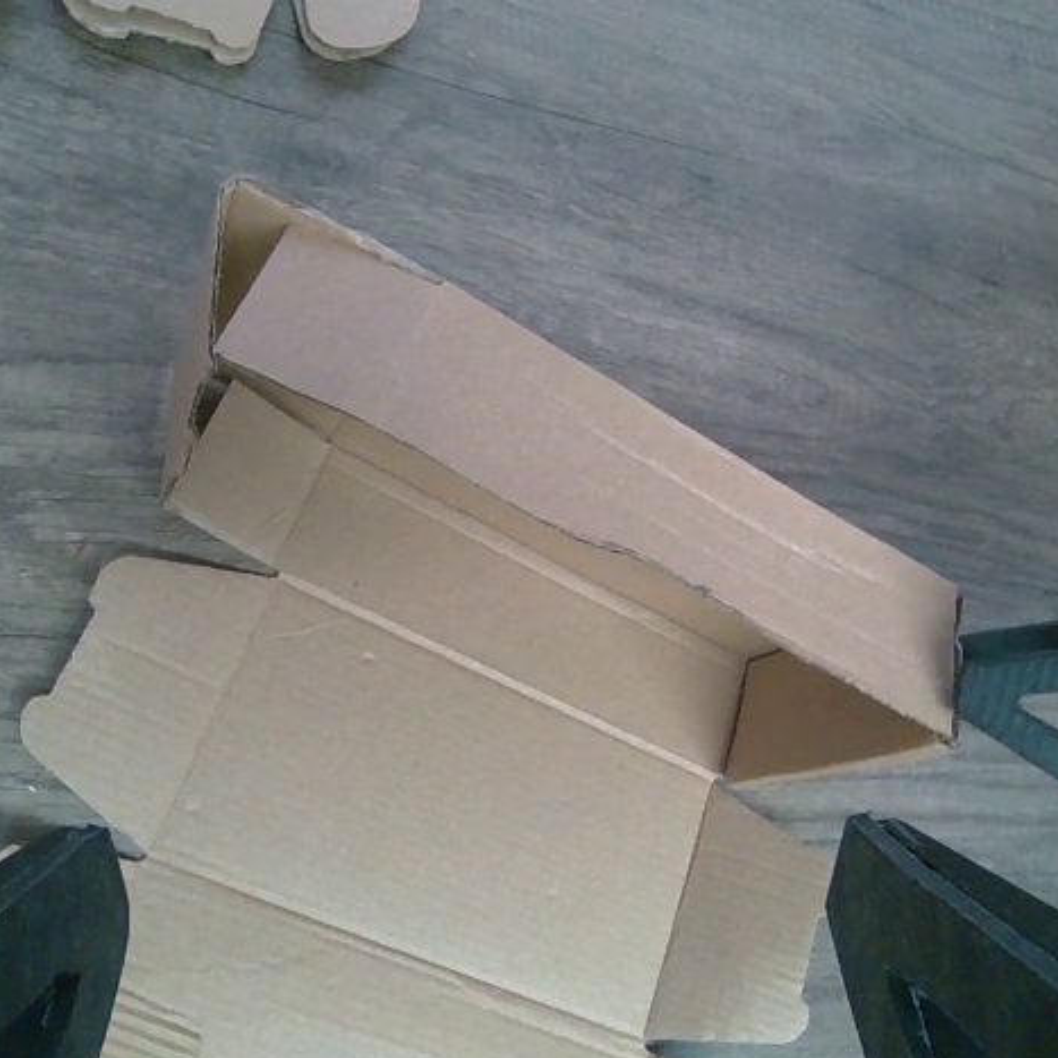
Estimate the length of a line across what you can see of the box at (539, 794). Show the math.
Real size: about 27.6 cm
Edge pixels: (97, 582), (814, 926)
Size in the image = sqrt((814 - 97)^2 + (926 - 582)^2) = 795 px
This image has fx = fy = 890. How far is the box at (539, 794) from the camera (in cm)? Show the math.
Depth = focal length * real size / size in the image = 890 * 27.6 / 795 = 30.9 cm
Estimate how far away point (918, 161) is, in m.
0.440
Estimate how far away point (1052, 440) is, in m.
0.431
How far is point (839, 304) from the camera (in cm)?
39.7
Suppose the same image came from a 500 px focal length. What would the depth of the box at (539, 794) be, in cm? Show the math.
Depth = focal length * real size / size in the image = 500 * 27.6 / 795 = 17.4 cm
